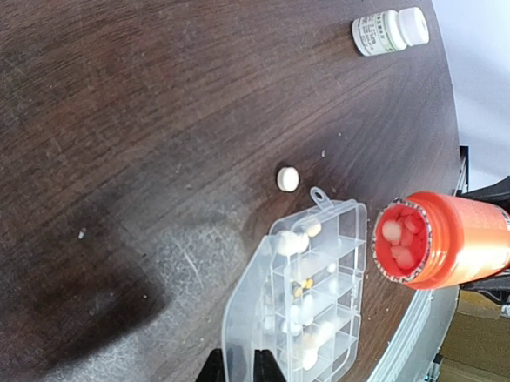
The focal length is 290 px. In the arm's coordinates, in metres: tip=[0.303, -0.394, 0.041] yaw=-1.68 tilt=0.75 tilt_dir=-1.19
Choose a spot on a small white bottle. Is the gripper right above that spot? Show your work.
Small white bottle: pixel (389, 31)
Where the gripper would land: (194, 327)
Error right in the picture ≈ 0.122 m
Error up in the picture ≈ 0.163 m
Picture right, in the arm's axes = (cos(yaw), sin(yaw)) = (cos(-1.68), sin(-1.68)) = (-0.109, -0.994)
Picture up, in the arm's axes = (-sin(yaw), cos(yaw)) = (0.994, -0.109)
Move = error right × picture right + error up × picture up = 0.122 × (-0.109, -0.994) + 0.163 × (0.994, -0.109) = (0.149, -0.139) m
Target = tip + move = (0.303, -0.394) + (0.149, -0.139) = (0.452, -0.533) m
Distance to move = √(0.149² + (-0.139)²) = 0.204 m
Lined up (within 0.02 m)? 0.204 ≥ 0.02, so no
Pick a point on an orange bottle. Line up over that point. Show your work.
Orange bottle: pixel (451, 240)
Where the gripper would land: (194, 327)
Error right in the picture ≈ 0.088 m
Error up in the picture ≈ 0.037 m
Picture right, in the arm's axes = (cos(yaw), sin(yaw)) = (cos(-1.68), sin(-1.68)) = (-0.109, -0.994)
Picture up, in the arm's axes = (-sin(yaw), cos(yaw)) = (0.994, -0.109)
Move = error right × picture right + error up × picture up = 0.088 × (-0.109, -0.994) + 0.037 × (0.994, -0.109) = (0.027, -0.092) m
Target = tip + move = (0.303, -0.394) + (0.027, -0.092) = (0.330, -0.486) m
Distance to move = √(0.027² + (-0.092)²) = 0.096 m
Already lined up (within 0.02 m)? 0.096 ≥ 0.02, so no
